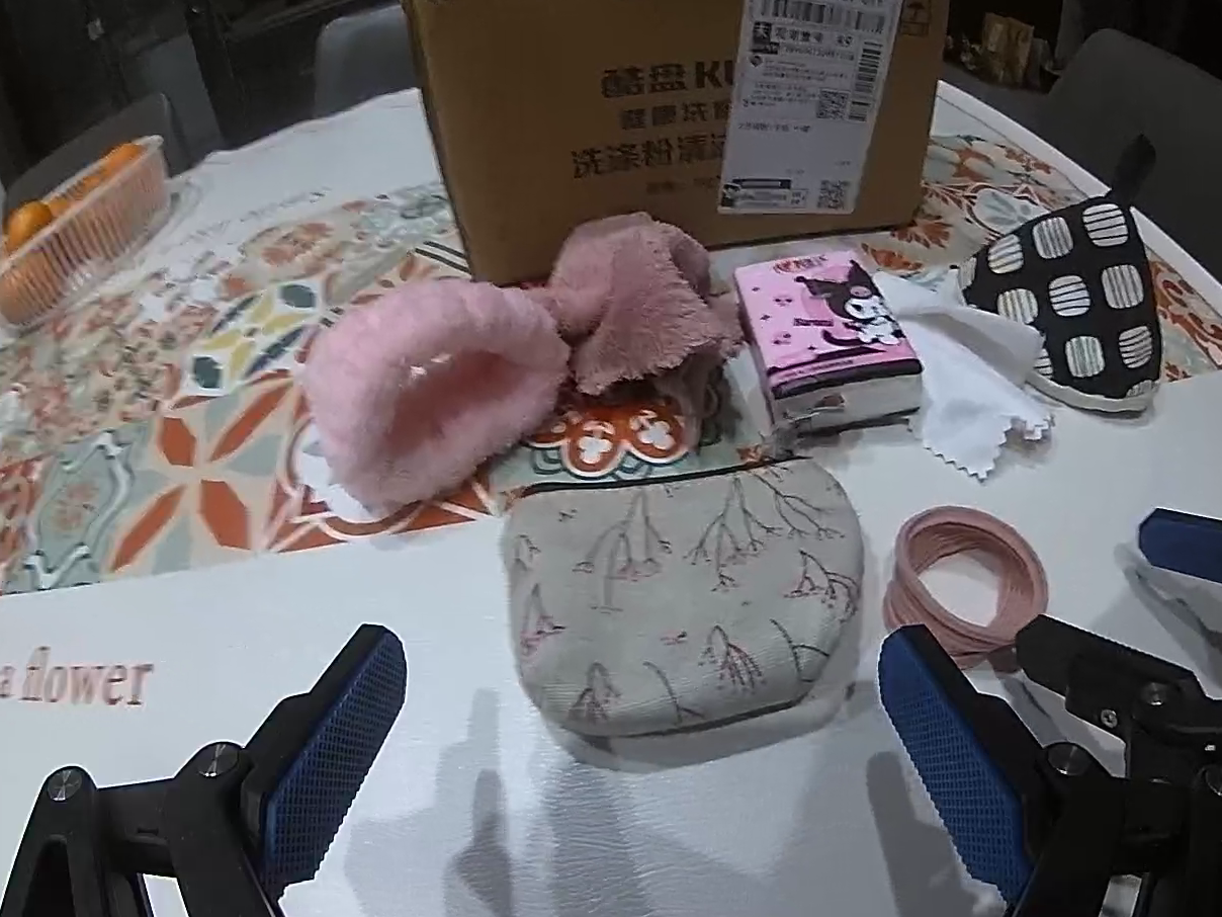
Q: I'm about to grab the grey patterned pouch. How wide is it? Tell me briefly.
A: The grey patterned pouch: about 3.3 in.
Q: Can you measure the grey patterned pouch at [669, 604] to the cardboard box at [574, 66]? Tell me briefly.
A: approx 7.7 in
